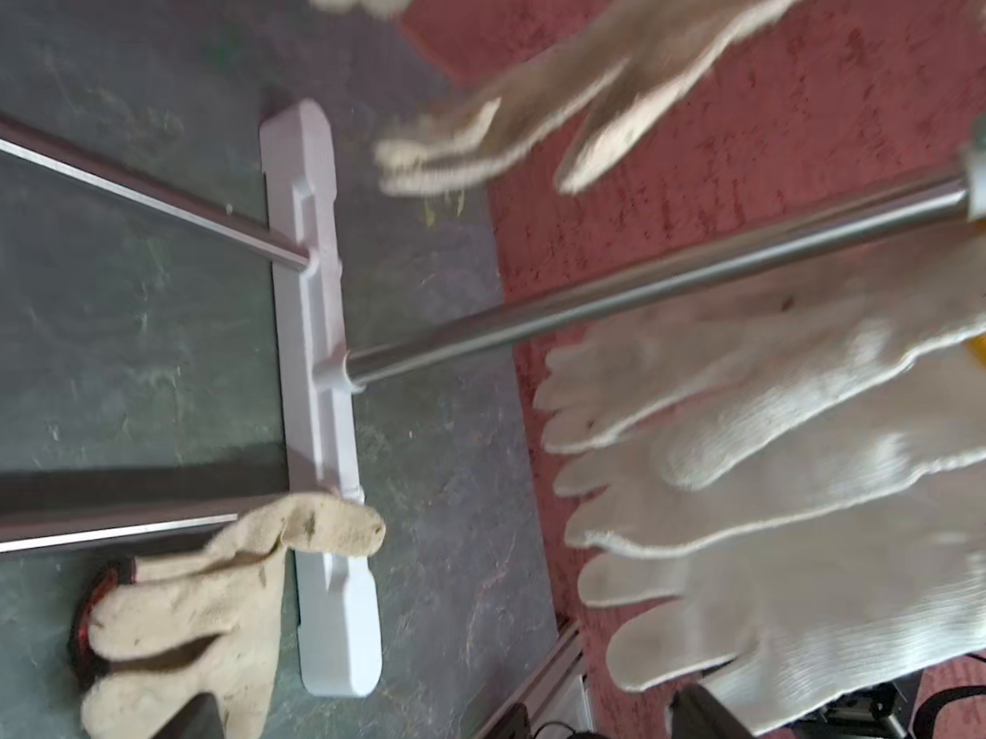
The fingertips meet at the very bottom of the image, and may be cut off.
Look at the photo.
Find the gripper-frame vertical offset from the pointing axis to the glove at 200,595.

down by 4.2 inches

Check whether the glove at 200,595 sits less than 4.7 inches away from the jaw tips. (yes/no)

no

